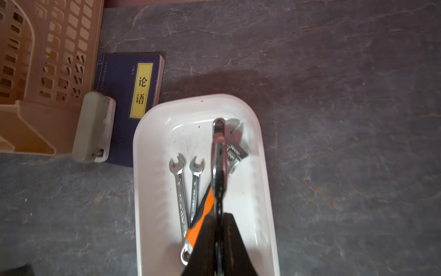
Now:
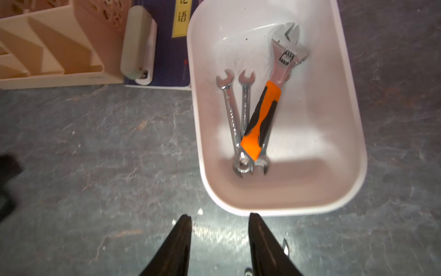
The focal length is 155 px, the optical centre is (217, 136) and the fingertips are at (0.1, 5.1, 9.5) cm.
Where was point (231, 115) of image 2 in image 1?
[180, 202]
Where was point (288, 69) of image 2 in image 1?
[231, 165]
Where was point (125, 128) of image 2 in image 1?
[80, 200]
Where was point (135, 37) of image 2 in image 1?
[89, 124]
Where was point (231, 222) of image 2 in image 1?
out of view
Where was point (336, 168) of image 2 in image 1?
[266, 264]
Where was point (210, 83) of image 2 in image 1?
[162, 165]
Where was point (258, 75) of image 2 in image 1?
[207, 163]
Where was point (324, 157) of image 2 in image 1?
[261, 250]
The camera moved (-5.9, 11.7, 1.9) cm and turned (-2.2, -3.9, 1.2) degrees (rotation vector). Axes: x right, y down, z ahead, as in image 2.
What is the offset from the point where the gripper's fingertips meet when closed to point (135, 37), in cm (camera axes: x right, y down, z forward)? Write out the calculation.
Match in image 1: (89, 124)
Lens distortion: small
With the camera's turn undone = (89, 124) rotated by (2.2, 3.9, -1.2) degrees = (105, 121)
Disparity in y = 121 - 37 = 84 px
Pixels from centre = 121 - 136 = -15 px
Depth = (focal length * move down - pixels from centre * move ahead) / disparity = (155 * 11.7 - (-15) * 1.9) / 84 = (1813.5 - (-28.5)) / 84 = 1842 / 84 = 21.9 cm
Right of the camera ≈ -11.7 cm
Down from the camera ≈ -13.0 cm
From the fingertips = (right, down, depth) - fingertips = (-11.7, -13.0, 21.9) - (0.1, 5.1, 9.5) = (-11.8, -18.1, 12.4) cm
Between the fingers? no
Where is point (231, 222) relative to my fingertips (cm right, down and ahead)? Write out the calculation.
Match in image 1: out of view, so can't triangulate
Depth ≈ 23.2 cm
Right of the camera ≈ 2.1 cm
Down from the camera ≈ 12.1 cm
From the fingertips = (right, down, depth) - fingertips = (2.1, 12.1, 23.2) - (0.1, 5.1, 9.5) = (2.0, 7.0, 13.7) cm
Between the fingers? no
